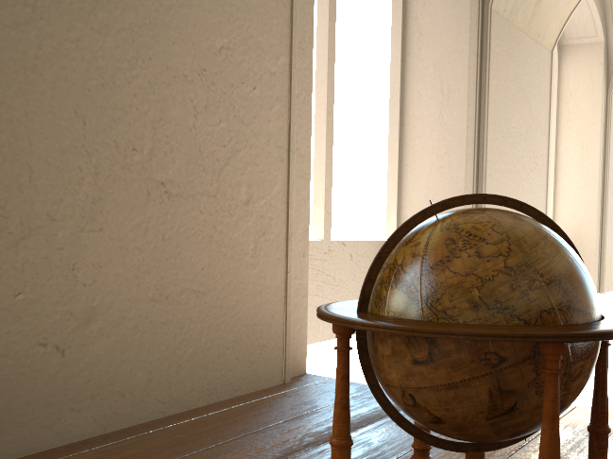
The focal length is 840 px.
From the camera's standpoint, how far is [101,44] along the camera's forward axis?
505 cm

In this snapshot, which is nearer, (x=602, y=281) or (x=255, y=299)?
(x=255, y=299)

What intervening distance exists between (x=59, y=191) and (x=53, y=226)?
0.67ft

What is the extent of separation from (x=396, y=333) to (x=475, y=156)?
27.7ft

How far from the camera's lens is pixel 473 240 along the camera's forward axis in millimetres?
2957

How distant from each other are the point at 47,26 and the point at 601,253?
49.9 ft

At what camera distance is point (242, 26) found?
6.27 metres

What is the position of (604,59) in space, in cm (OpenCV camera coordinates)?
(621, -352, 1748)

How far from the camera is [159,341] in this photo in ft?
18.1

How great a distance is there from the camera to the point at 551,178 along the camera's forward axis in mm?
17799

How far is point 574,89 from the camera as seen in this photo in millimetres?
17655

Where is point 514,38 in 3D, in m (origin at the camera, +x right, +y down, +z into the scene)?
(2.93, -2.69, 11.88)

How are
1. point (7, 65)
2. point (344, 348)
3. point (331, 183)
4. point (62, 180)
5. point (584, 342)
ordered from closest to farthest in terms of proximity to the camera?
point (584, 342), point (344, 348), point (7, 65), point (62, 180), point (331, 183)

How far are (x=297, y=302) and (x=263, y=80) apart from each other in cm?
191

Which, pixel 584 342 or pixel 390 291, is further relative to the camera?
pixel 390 291

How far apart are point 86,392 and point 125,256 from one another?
2.84 feet

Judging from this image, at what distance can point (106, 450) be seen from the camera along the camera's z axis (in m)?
4.74

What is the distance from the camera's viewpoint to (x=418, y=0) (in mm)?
10991

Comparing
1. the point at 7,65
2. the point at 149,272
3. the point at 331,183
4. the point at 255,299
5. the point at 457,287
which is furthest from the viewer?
the point at 331,183

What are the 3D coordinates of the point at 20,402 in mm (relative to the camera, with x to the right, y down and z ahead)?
(-1562, 947, 4562)

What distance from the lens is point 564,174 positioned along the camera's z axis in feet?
58.2

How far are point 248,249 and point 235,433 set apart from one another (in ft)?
5.47
